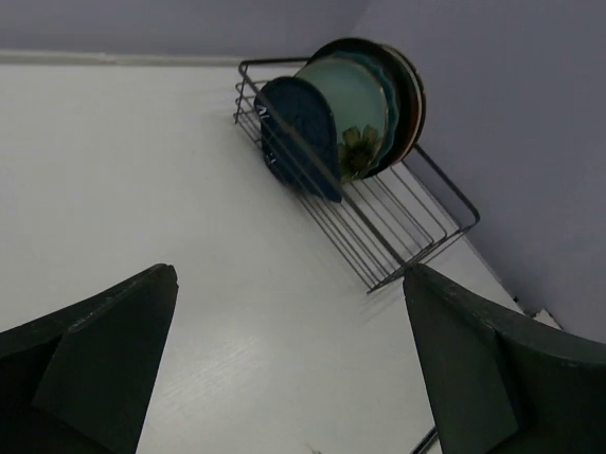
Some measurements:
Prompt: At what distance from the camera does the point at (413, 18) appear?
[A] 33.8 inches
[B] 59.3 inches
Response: A

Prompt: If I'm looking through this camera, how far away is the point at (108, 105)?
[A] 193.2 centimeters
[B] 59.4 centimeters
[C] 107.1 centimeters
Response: B

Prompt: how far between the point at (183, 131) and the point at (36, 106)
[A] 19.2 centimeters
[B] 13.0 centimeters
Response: A

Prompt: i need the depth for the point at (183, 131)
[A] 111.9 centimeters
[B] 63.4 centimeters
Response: B

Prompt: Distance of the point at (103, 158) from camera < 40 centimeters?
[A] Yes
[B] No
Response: B

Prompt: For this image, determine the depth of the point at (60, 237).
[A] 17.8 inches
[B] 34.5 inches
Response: A

